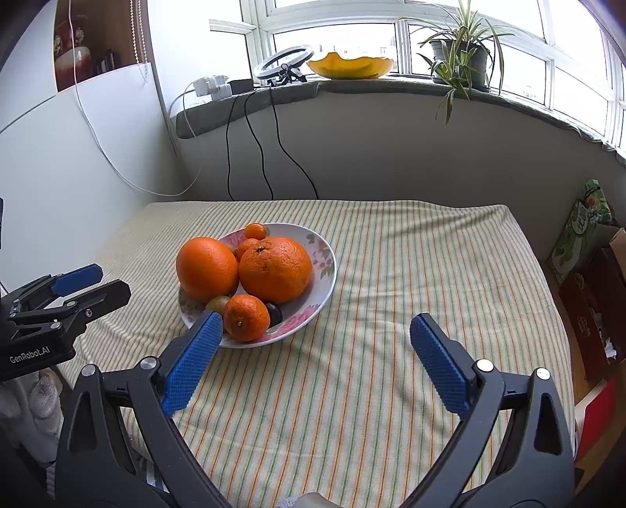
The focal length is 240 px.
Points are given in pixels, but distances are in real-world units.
A straight line from the spot at pixel [254, 240] to the spot at pixel [191, 97] would be 23.9 in long.
The range from the camera to the spot at pixel [460, 224] is 11.8 in.
The depth of the spot at pixel [209, 338] is 3.7 in.
Straight-line distance, the spot at pixel [209, 338] to the spot at pixel [460, 224]: 13.3 in.
The spot at pixel [323, 327] and the spot at pixel [445, 69] are 16.9 in apart.
Measured from the camera, the spot at pixel [191, 97] is 21.9 in away.
